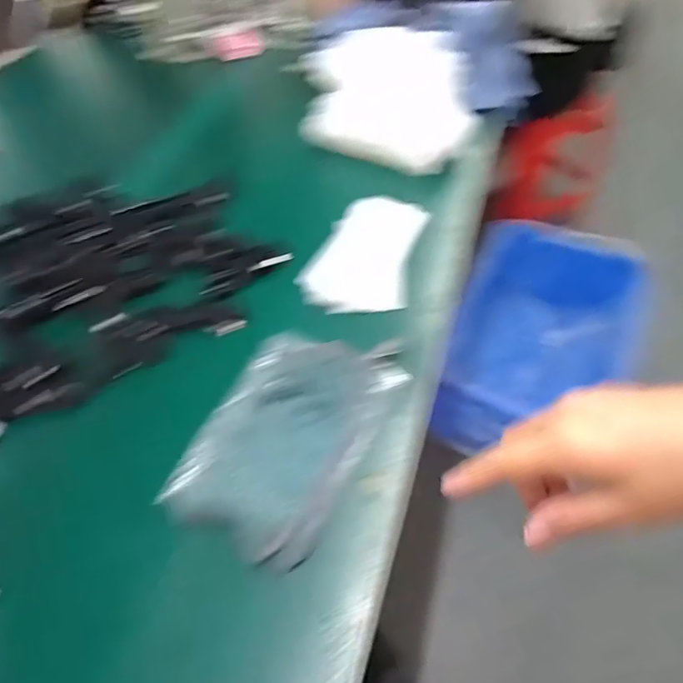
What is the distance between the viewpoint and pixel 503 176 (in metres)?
1.664

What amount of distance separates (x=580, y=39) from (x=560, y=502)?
1338 millimetres

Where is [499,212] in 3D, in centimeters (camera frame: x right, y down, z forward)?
(56.1, -45.7, 175.9)

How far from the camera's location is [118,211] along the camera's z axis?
0.660m

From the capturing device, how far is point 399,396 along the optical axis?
0.492 metres

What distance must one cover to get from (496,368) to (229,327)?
3.652 feet

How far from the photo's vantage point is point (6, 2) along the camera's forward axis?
6.932ft

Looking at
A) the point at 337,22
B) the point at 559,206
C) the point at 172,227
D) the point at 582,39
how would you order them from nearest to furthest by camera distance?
the point at 172,227 < the point at 337,22 < the point at 582,39 < the point at 559,206

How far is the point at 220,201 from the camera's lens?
2.329 feet

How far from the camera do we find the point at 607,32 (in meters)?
1.170

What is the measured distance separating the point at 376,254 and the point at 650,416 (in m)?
0.396

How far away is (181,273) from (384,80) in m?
0.451

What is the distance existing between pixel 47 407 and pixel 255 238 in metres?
0.306

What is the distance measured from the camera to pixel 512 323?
1455 mm

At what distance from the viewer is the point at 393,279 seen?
1.870ft

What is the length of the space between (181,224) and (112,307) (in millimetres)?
162

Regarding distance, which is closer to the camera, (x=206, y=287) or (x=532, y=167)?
(x=206, y=287)

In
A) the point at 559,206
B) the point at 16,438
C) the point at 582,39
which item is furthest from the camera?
the point at 559,206

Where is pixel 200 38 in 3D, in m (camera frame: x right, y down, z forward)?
(-0.290, -0.623, 1.017)

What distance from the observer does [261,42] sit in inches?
38.90

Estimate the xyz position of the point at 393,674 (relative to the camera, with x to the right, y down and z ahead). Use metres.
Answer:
(0.050, 0.321, 0.477)

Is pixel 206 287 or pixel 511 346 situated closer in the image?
pixel 206 287

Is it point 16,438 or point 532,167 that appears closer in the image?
point 16,438
